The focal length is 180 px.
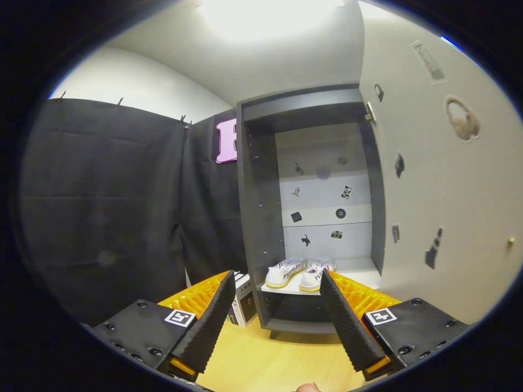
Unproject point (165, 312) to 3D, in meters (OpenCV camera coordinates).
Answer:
(-0.053, 0.067, 0.063)

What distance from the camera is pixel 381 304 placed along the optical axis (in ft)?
0.223

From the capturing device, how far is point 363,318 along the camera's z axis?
2.27 inches

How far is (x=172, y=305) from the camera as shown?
7.8cm

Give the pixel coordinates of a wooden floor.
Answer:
(276,364)

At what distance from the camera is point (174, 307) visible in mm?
76

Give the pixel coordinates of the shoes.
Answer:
[311,280]

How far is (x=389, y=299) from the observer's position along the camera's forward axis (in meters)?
0.070

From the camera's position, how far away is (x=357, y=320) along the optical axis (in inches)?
2.34

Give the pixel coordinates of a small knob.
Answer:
(511, 240)

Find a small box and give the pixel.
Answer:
(243, 299)

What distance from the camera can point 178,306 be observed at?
0.078 meters

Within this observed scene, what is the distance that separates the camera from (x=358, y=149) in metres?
0.693

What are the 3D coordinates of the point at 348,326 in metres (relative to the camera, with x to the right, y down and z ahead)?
(0.045, 0.081, 0.063)

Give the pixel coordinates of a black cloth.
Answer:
[107,207]

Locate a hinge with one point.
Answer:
(369, 113)
